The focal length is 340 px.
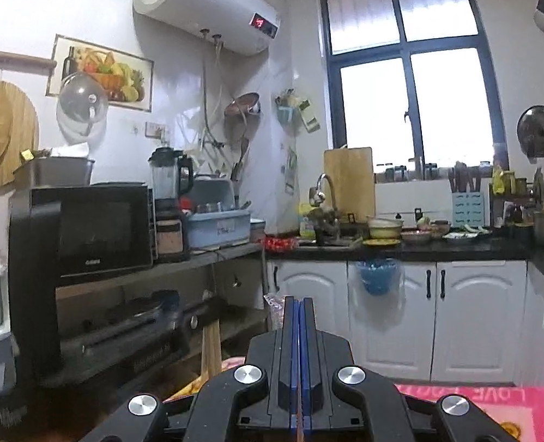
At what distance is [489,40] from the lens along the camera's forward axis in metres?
1.508

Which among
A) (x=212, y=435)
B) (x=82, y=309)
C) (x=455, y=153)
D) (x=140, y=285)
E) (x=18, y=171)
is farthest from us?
(x=455, y=153)

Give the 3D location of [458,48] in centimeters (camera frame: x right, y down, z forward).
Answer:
(117.0, -111.5, 169.2)

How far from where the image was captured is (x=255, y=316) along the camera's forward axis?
5.384 ft

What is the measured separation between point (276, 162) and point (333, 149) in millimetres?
400

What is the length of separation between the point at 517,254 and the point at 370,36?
1.743 metres

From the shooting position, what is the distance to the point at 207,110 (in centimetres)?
187.4

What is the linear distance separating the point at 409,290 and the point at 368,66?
5.038 feet

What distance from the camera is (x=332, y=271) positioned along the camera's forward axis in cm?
153.3

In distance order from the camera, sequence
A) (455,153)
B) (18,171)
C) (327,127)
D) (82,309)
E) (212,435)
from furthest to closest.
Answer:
(327,127)
(455,153)
(82,309)
(18,171)
(212,435)

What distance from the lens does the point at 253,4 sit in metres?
1.595

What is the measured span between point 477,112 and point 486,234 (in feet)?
2.583

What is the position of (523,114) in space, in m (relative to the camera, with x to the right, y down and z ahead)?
(1.373, -0.603, 1.394)

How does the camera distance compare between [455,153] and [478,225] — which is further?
[455,153]

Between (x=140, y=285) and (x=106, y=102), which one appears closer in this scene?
(x=106, y=102)

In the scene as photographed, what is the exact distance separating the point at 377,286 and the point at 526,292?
0.655 m

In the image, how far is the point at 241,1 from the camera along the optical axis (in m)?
1.508

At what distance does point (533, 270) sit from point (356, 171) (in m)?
1.209

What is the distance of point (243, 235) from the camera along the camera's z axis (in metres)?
1.650

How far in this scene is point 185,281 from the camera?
1732mm

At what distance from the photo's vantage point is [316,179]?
2154 mm

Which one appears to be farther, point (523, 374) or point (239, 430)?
point (523, 374)

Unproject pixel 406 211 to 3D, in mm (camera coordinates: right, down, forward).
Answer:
(783, -59, 1841)
